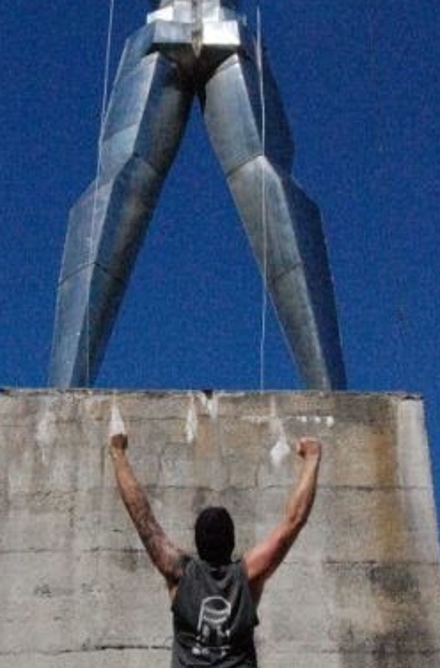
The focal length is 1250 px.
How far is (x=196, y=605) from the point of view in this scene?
4.16 m

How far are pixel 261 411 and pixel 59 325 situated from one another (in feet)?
8.19

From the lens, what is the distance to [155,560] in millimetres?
4322

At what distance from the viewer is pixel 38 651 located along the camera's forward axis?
254 inches

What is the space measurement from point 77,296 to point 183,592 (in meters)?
5.07

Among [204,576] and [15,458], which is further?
[15,458]

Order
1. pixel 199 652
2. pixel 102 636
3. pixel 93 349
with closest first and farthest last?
1. pixel 199 652
2. pixel 102 636
3. pixel 93 349

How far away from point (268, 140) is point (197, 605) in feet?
20.2

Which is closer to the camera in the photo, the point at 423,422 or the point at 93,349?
the point at 423,422

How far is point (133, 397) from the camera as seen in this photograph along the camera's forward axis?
23.3 ft

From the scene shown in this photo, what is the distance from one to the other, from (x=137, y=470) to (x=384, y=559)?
142 centimetres

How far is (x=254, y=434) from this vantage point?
7003 mm

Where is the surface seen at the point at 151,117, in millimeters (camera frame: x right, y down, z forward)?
(-534, -1691, 9790)

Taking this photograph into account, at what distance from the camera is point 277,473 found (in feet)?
22.6

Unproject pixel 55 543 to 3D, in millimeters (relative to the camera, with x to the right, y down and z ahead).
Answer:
(-882, 1125, 6726)

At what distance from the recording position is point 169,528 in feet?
22.0

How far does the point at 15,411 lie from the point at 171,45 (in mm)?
4141

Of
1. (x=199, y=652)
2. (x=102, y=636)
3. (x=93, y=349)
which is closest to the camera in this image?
(x=199, y=652)

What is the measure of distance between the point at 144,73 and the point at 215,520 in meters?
6.35

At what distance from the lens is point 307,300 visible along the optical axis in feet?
29.8

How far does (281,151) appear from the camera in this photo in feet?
32.4

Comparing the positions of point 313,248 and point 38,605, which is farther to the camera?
point 313,248

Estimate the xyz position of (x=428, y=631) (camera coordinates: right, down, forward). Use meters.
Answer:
(1.08, 1.55, 6.51)
